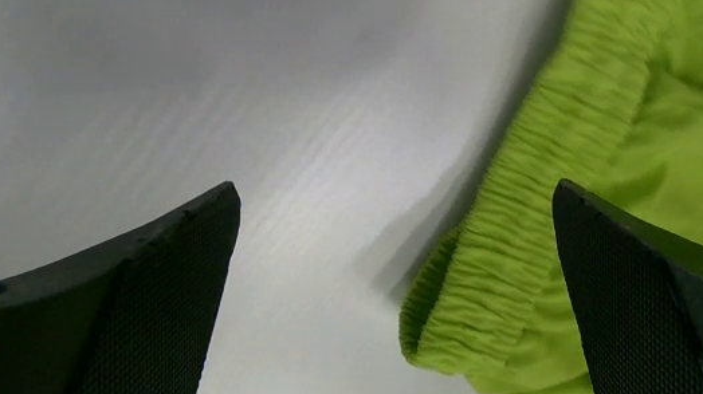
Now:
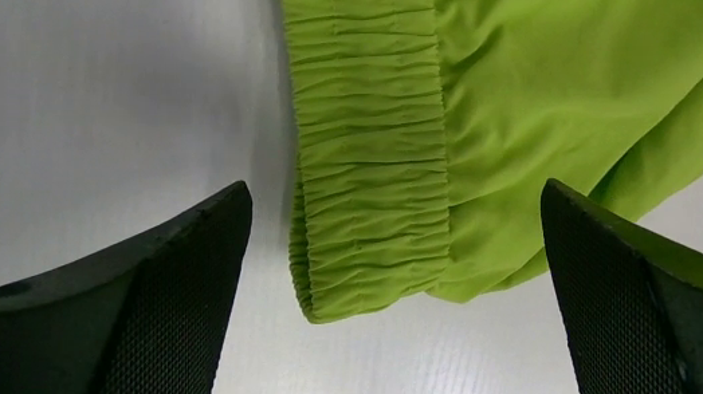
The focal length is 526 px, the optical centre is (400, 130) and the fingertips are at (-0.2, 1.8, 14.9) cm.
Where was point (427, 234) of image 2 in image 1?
[503, 340]
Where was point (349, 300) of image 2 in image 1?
[438, 360]
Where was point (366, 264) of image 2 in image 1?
[461, 341]
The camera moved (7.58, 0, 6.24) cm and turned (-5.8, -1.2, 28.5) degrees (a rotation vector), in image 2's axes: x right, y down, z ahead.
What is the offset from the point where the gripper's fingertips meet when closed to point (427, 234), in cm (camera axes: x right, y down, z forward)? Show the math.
Same point in image 1: (503, 340)
Lens distortion: small
With the camera's turn undone = (503, 340) rotated by (5.8, 1.2, -28.5) degrees = (584, 209)
Parallax in x = 584 - 427 = 157 px
Pixels from centre = 584 - 400 = 184 px
Depth = (focal length × move right - pixels from centre × move ahead) / parallax = (526 × 7.58 - 184 × 6.24) / 157 = (3987.08 - 1148.16) / 157 = 2838.92 / 157 = 18.1 cm
Right of the camera = (x - centre x) × depth / focal length = (427 - 400) × 18.1 / 526 = 0.9 cm
Down from the camera = (y - centre y) × depth / focal length = (234 - 130) × 18.1 / 526 = 3.6 cm
From the fingertips = (right, down, depth) - fingertips = (0.9, 3.6, 18.1) - (-0.2, 1.8, 14.9) = (1.1, 1.8, 3.2) cm
Between the fingers? no
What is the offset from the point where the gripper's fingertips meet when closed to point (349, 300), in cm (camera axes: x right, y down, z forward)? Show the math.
Same point in image 1: (438, 360)
Lens distortion: small
With the camera's turn undone = (438, 360) rotated by (5.8, 1.2, -28.5) degrees = (536, 255)
Parallax in x = 536 - 349 = 187 px
Pixels from centre = 536 - 400 = 136 px
Depth = (focal length × move right - pixels from centre × move ahead) / parallax = (526 × 7.58 - 136 × 6.24) / 187 = (3987.08 - 848.64) / 187 = 3138.44 / 187 = 16.8 cm
Right of the camera = (x - centre x) × depth / focal length = (349 - 400) × 16.8 / 526 = -1.6 cm
Down from the camera = (y - centre y) × depth / focal length = (300 - 130) × 16.8 / 526 = 5.4 cm
From the fingertips = (right, down, depth) - fingertips = (-1.6, 5.4, 16.8) - (-0.2, 1.8, 14.9) = (-1.4, 3.6, 1.9) cm
Between the fingers? no
